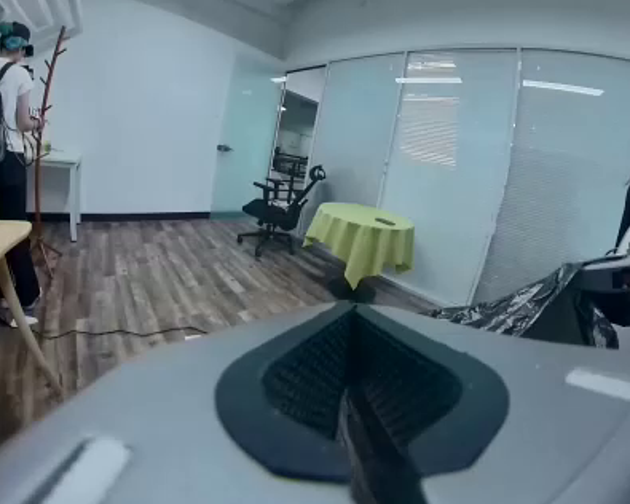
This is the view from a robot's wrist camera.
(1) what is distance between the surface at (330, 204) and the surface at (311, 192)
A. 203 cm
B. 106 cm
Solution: B
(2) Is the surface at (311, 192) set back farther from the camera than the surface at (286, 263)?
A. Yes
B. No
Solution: A
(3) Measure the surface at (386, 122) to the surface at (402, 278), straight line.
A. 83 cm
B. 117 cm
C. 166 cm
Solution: C
